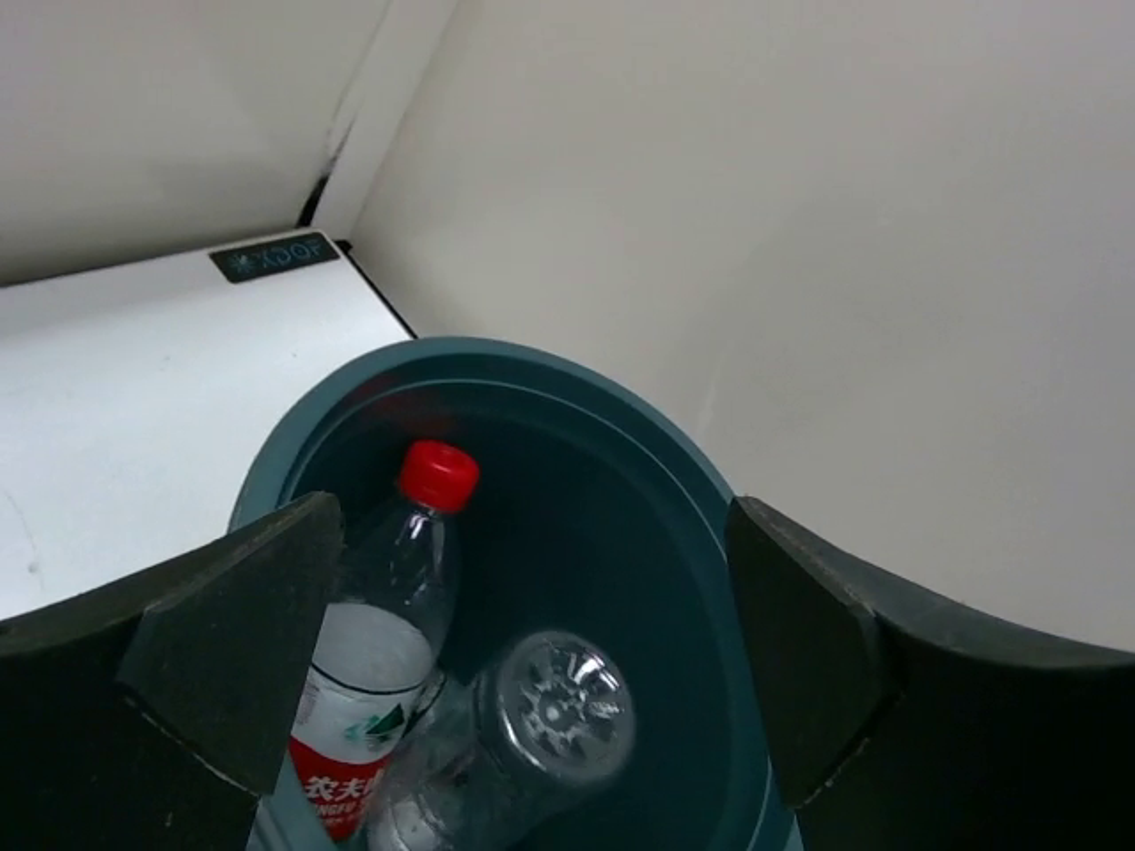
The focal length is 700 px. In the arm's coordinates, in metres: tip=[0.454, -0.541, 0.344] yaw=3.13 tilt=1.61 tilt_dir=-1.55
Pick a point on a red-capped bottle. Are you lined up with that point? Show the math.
Red-capped bottle: pixel (387, 616)
Spot straight below the gripper: (193, 819)
Error right in the picture ≈ 0.030 m
Error up in the picture ≈ 0.056 m
Picture right, in the arm's axes = (cos(yaw), sin(yaw)) = (cos(3.13), sin(3.13)) = (-1.000, 0.012)
Picture up, in the arm's axes = (-sin(yaw), cos(yaw)) = (-0.012, -1.000)
Move = error right · picture right + error up · picture up = 0.030 · (-1.000, 0.012) + 0.056 · (-0.012, -1.000) = (-0.031, -0.056) m
Target = tip + move = (0.454, -0.541) + (-0.031, -0.056) = (0.423, -0.597) m
Length of the move = √((-0.031)² + (-0.056)²) = 0.064 m
Lined up (within 0.02 m)? 0.064 ≥ 0.02, so no
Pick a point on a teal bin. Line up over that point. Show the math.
Teal bin: pixel (593, 527)
Spot straight below the gripper: (193, 819)
Error right in the picture ≈ 0.116 m
Error up in the picture ≈ 0.115 m
Picture right, in the arm's axes = (cos(yaw), sin(yaw)) = (cos(3.13), sin(3.13)) = (-1.000, 0.012)
Picture up, in the arm's axes = (-sin(yaw), cos(yaw)) = (-0.012, -1.000)
Move = error right · picture right + error up · picture up = 0.116 · (-1.000, 0.012) + 0.115 · (-0.012, -1.000) = (-0.117, -0.114) m
Target = tip + move = (0.454, -0.541) + (-0.117, -0.114) = (0.337, -0.655) m
Length of the move = √((-0.117)² + (-0.114)²) = 0.163 m
Lined up before moving (within 0.02 m)? 0.163 ≥ 0.02, so no
